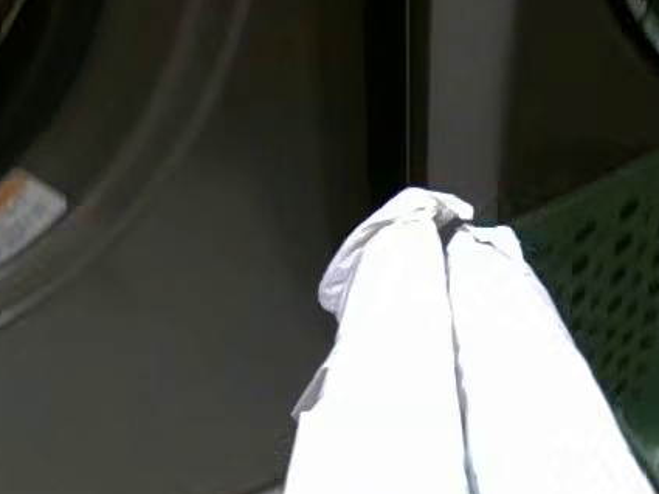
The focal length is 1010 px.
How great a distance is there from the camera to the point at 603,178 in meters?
0.673

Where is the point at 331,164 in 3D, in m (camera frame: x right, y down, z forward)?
(0.000, -0.049, 0.625)

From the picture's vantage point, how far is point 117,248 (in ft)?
1.949

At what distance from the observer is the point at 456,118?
62.7 cm

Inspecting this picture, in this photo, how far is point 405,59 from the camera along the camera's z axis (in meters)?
0.630

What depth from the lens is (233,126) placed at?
56.8cm

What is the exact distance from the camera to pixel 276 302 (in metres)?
0.681

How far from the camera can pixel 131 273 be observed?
0.610m

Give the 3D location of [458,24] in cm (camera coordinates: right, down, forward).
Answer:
(7.2, -12.5, 57.7)

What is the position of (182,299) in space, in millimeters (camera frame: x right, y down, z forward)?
(-95, 35, 642)

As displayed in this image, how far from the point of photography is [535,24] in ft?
1.880

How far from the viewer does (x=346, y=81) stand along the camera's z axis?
23.68 inches
